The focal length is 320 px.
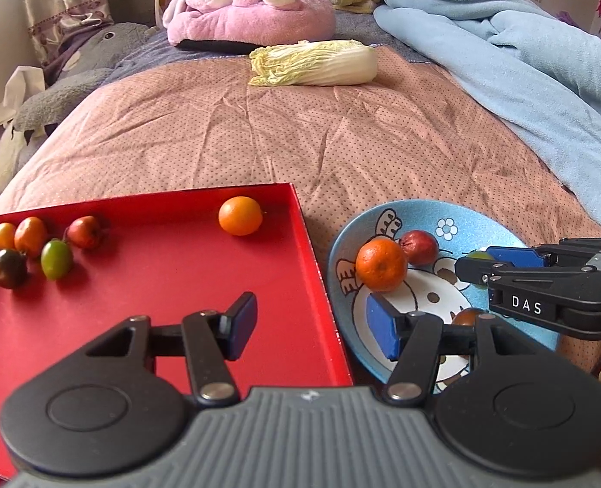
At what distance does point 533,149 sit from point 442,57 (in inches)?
10.98

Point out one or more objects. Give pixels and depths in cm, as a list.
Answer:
- red tray [156,301]: 22.6 cm

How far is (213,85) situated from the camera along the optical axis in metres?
0.47

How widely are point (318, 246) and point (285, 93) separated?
0.28 metres

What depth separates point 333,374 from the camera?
0.654 feet

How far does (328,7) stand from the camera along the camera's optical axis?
525 mm

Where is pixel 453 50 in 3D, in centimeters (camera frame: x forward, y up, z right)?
(48.0, 36.8, 29.4)

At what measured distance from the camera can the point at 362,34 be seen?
72.0 cm

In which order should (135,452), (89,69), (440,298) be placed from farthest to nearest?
(89,69)
(440,298)
(135,452)

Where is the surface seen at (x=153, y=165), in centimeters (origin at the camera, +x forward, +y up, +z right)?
(33.5, 8.8, -17.0)

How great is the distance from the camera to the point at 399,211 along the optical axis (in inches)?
11.46

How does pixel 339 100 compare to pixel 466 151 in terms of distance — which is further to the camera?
pixel 339 100

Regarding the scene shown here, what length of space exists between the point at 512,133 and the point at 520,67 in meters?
0.12

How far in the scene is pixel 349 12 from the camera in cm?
95.1

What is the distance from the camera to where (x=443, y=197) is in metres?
0.31

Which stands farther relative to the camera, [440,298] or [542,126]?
[542,126]

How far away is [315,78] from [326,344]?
0.41 metres

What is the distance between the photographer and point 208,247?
26.2 centimetres
